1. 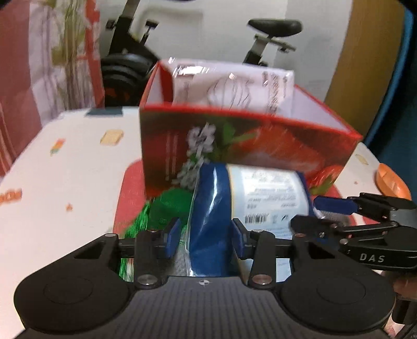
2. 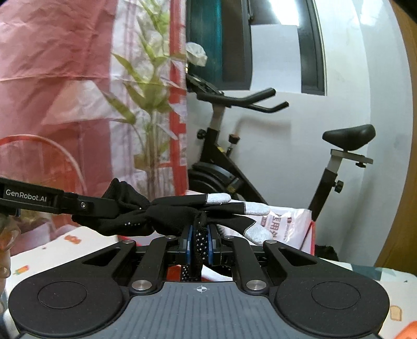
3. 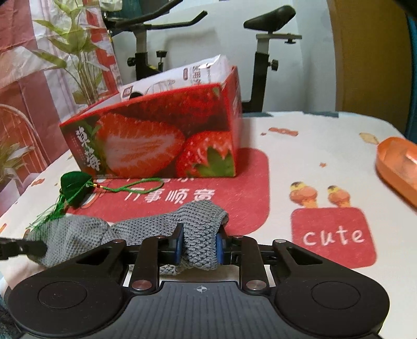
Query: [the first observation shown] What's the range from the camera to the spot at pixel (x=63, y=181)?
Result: 242 mm
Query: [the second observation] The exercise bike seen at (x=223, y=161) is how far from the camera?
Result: 944 mm
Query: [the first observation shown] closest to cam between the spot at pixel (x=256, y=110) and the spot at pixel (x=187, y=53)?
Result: the spot at pixel (x=256, y=110)
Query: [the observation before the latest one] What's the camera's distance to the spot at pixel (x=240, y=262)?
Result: 69 mm
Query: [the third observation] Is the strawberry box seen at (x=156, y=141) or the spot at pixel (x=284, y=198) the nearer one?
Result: the spot at pixel (x=284, y=198)
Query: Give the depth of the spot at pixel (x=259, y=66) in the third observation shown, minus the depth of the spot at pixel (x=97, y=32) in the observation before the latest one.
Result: 315 mm
